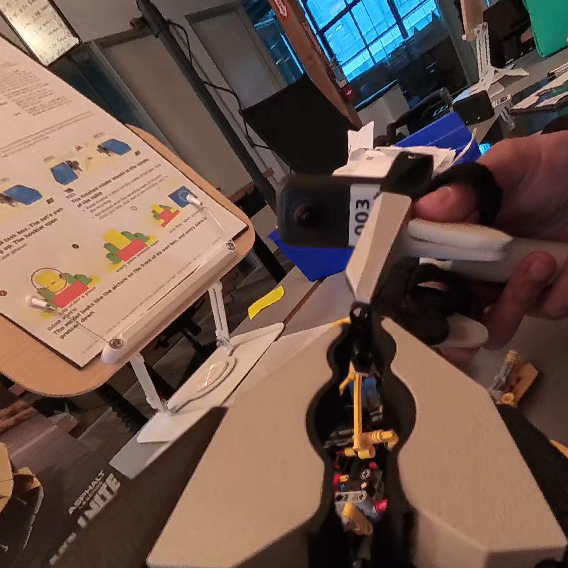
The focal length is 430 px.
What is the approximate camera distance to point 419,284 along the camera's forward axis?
8.35 inches

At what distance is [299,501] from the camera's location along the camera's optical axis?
68mm

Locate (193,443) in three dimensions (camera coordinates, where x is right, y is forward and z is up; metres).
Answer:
(-0.017, 0.086, -0.033)

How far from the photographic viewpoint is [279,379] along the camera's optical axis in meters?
0.104

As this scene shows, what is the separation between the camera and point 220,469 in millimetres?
78

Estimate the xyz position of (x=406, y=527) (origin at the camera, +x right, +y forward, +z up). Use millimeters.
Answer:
(21, 66, -43)

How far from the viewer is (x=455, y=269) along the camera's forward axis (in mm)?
212

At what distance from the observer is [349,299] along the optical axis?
576 mm

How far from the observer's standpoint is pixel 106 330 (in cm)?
49.2

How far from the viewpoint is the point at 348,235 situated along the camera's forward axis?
0.292 meters

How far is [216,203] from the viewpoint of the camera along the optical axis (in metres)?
0.640

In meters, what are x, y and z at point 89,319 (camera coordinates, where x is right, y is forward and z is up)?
(-0.192, 0.495, -0.046)
